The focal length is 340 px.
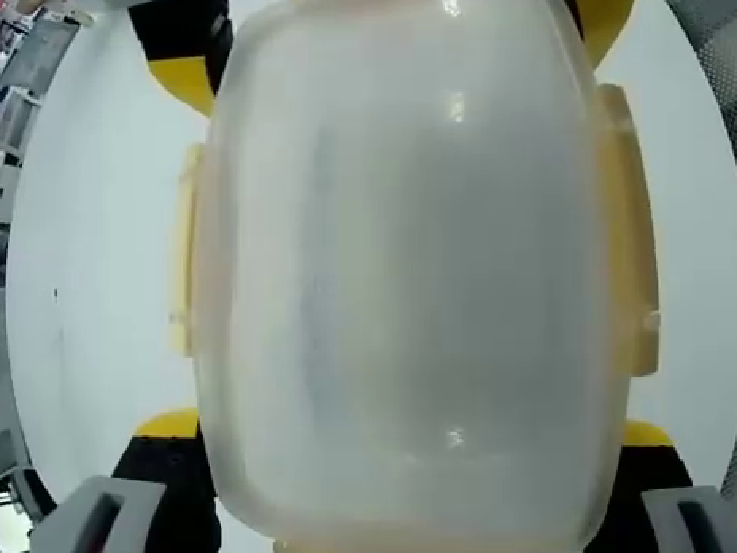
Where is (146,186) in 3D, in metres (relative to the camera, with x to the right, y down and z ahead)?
(-0.169, -0.063, 0.206)

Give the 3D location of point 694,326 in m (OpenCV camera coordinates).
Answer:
(0.142, 0.025, 0.094)

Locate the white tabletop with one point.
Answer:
(96, 266)

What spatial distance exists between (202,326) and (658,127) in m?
0.20

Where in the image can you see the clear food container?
(410, 266)

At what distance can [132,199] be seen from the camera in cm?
21.3

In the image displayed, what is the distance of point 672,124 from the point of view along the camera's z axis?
0.326 feet

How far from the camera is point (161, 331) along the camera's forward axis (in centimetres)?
19.0

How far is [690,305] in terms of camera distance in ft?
0.32

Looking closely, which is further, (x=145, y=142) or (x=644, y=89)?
(x=145, y=142)

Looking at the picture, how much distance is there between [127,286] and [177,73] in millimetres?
194

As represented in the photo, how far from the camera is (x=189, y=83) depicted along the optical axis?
3.17 inches

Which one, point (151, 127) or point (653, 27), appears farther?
point (151, 127)

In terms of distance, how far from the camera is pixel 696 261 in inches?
3.77

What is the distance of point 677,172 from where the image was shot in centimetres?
10.0

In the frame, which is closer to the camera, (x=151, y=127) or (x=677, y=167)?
(x=677, y=167)

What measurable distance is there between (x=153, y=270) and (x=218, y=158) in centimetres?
15.7

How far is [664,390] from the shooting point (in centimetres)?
9.8

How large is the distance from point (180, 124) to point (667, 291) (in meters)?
0.31
